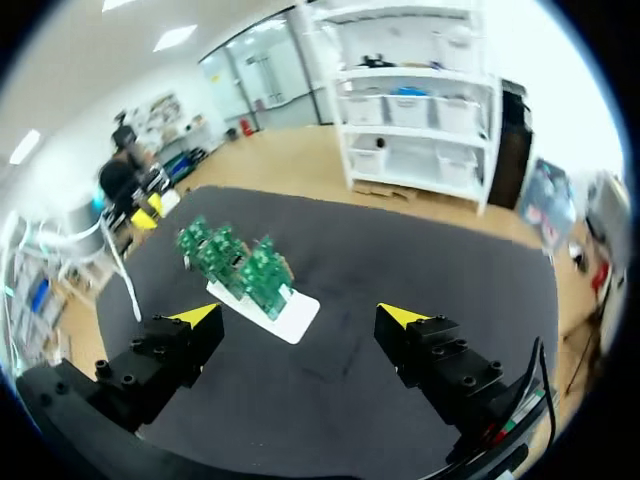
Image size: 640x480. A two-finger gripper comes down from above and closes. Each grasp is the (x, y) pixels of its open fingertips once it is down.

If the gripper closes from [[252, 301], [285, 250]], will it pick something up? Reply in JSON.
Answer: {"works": false, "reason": "slips"}

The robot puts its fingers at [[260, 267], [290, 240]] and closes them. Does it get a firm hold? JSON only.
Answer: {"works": false, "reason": "finger_hits_object"}

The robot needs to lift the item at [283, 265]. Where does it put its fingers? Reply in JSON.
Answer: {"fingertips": [[241, 295], [276, 247]]}

